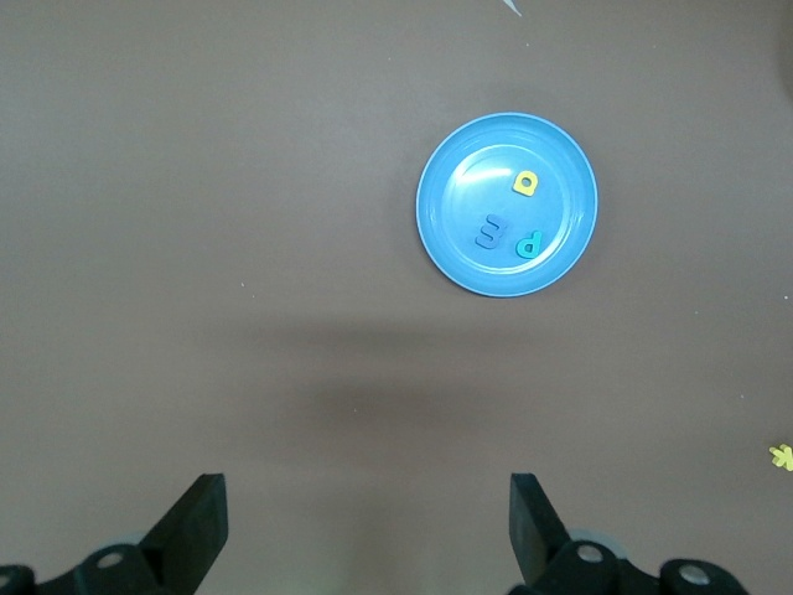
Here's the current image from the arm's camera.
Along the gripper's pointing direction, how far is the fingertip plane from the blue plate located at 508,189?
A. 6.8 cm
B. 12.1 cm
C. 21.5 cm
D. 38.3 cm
D
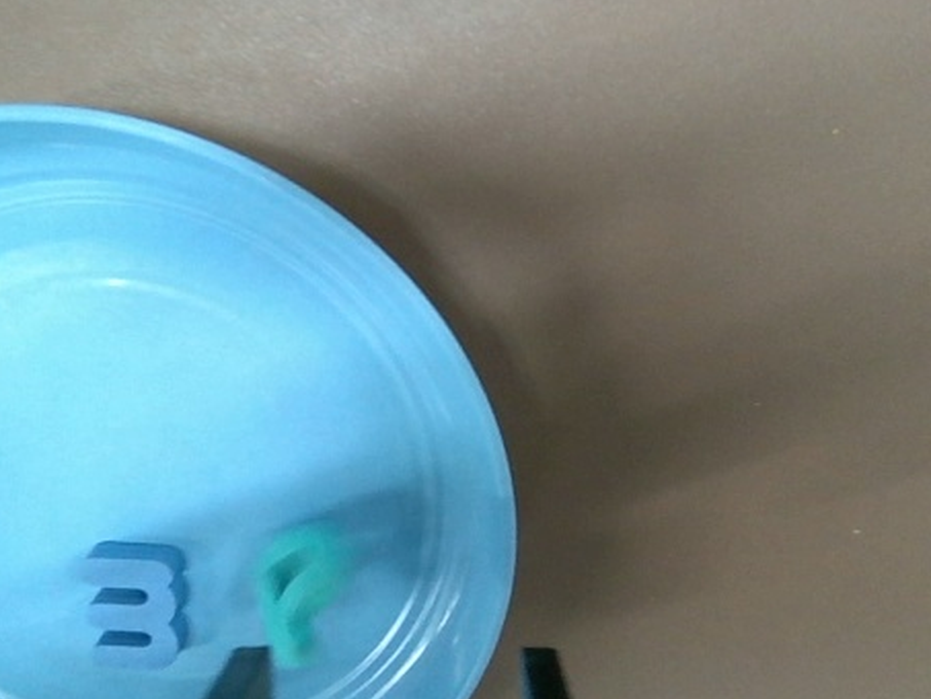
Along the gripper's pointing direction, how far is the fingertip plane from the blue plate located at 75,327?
2.8 cm
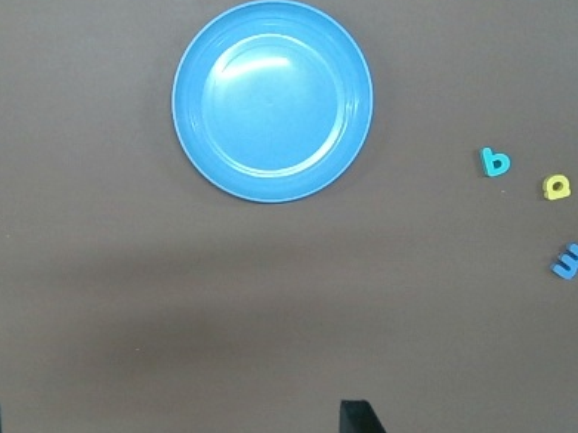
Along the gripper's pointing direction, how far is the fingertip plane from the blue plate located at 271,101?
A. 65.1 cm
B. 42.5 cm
B
